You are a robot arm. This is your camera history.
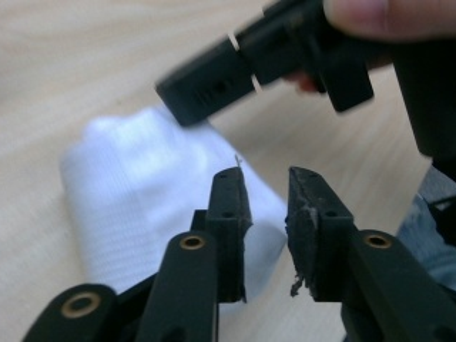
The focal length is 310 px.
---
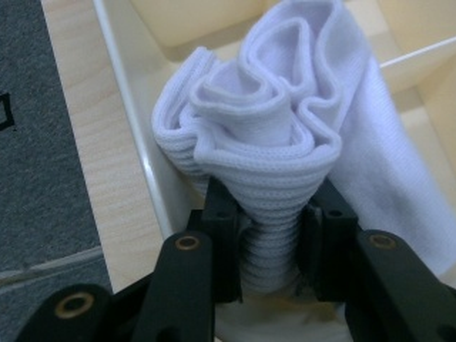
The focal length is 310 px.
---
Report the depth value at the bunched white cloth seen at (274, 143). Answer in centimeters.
Approx. 7.9 cm.

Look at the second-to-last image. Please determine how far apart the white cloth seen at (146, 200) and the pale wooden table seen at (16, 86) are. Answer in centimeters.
Approx. 10.9 cm.

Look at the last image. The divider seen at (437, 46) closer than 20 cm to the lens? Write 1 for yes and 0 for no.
1

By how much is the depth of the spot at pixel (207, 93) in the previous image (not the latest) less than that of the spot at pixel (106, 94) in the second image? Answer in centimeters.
4.1 cm.

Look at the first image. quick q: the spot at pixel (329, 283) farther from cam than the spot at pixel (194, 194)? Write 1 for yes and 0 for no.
0

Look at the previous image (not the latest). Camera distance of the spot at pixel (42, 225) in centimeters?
Approx. 13.8 cm.

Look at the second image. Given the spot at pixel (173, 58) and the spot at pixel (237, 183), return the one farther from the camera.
The spot at pixel (173, 58).

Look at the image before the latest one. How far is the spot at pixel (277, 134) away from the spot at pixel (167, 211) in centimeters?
Approx. 13.3 cm.

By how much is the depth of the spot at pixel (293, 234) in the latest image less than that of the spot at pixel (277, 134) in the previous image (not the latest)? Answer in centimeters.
13.4 cm.

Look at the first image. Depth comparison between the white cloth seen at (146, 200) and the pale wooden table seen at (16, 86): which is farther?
The pale wooden table.

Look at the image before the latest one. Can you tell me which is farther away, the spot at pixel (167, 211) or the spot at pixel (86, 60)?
The spot at pixel (86, 60).

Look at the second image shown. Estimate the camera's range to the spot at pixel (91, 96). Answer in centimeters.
Approx. 17.1 cm.

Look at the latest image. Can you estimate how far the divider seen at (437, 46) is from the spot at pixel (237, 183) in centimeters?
Approx. 8.6 cm.

